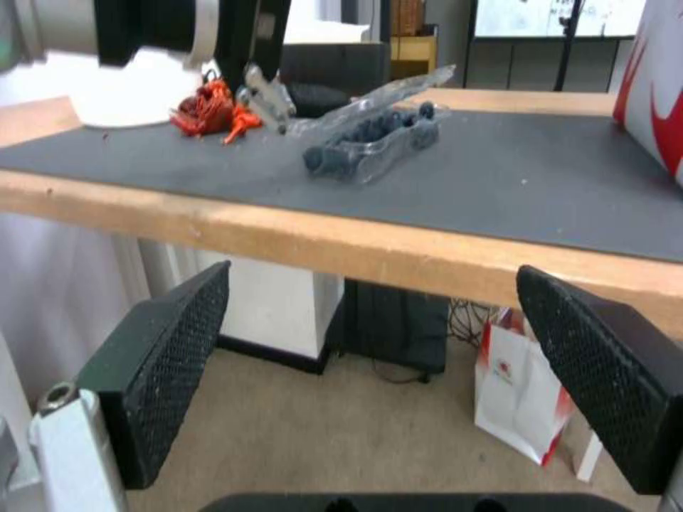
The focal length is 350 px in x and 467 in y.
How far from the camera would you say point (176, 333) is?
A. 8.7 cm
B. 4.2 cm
A
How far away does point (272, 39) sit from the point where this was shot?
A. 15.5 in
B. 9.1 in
B
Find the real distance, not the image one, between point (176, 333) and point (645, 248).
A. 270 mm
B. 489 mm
A
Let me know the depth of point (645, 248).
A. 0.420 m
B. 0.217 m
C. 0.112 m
B
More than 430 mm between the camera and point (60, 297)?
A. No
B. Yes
B
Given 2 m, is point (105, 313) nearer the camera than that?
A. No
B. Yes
B
